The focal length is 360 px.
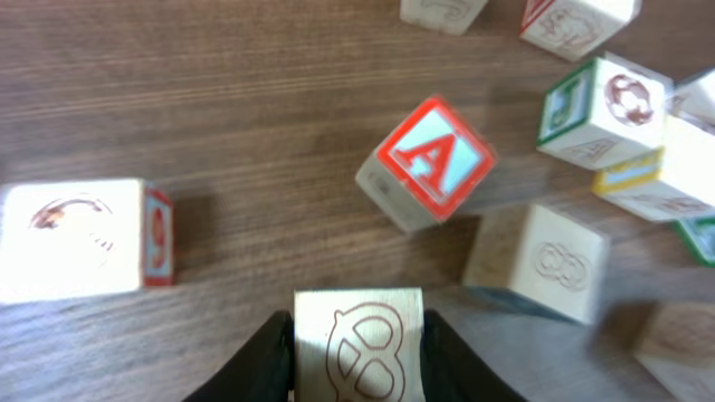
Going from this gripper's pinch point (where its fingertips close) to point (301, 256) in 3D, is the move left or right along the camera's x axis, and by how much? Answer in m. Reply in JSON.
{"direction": "left", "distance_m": 0.019}

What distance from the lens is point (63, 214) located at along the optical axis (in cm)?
8.7

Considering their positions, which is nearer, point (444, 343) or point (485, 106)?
point (444, 343)

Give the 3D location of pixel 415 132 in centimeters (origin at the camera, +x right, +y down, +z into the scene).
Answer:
(1.7, -2.1, 10.8)

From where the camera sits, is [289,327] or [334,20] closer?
[289,327]

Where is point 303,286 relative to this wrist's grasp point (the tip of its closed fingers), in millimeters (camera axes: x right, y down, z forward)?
(-18, -5, 30)

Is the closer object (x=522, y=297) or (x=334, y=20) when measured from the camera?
(x=522, y=297)

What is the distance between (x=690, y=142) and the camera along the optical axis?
133 millimetres

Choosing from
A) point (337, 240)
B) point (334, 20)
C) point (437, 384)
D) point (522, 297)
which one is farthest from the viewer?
point (334, 20)

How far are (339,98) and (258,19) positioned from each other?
46mm

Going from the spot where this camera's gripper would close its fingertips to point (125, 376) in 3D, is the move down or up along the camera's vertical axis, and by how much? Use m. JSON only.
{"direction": "down", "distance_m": 0.020}

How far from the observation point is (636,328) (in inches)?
5.80

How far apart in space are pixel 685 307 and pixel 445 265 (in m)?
0.095

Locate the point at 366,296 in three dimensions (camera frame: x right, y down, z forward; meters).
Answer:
(0.002, 0.021, 0.082)

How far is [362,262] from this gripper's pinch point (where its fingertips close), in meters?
0.038

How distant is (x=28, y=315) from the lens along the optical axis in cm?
10.8

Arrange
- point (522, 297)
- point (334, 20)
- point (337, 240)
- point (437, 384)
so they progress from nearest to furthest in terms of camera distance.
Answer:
point (437, 384) → point (522, 297) → point (337, 240) → point (334, 20)

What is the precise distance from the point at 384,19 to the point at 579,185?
4.34 inches

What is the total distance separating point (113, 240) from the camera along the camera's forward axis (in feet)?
0.288

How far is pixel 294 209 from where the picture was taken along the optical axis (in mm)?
131

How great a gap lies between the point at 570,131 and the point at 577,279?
57 millimetres

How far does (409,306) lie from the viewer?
8.2 centimetres

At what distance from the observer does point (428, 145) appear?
4.25 inches

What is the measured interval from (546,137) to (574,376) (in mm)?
95

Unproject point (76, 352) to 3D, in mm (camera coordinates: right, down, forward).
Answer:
(-85, 46, 109)

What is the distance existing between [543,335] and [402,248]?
0.065 m

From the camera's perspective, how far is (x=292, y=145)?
0.136m
